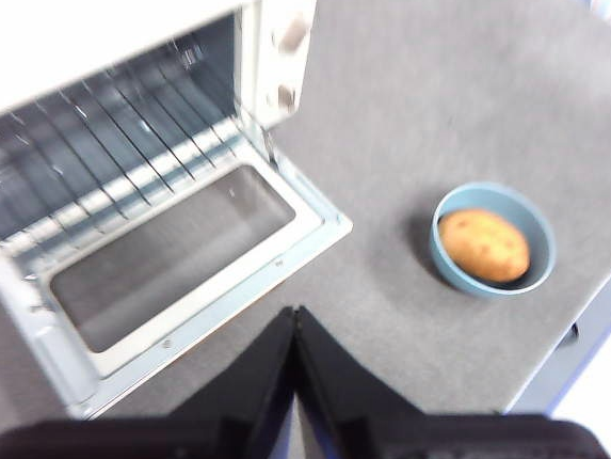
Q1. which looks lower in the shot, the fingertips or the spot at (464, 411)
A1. the spot at (464, 411)

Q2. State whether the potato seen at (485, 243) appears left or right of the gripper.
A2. right

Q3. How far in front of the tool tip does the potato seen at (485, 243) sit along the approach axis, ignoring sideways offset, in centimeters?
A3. 33.4 centimeters

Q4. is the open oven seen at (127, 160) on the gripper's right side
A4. no

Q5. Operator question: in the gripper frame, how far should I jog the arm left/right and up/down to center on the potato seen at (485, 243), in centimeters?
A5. 18.7 centimeters to the right / 11.3 centimeters down

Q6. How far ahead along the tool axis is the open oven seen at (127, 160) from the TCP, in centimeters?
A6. 38.1 centimeters

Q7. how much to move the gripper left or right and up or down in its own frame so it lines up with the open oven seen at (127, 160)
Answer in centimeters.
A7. 17.1 centimeters to the left / 4.1 centimeters down

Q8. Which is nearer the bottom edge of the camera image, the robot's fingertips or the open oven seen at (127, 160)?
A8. the robot's fingertips

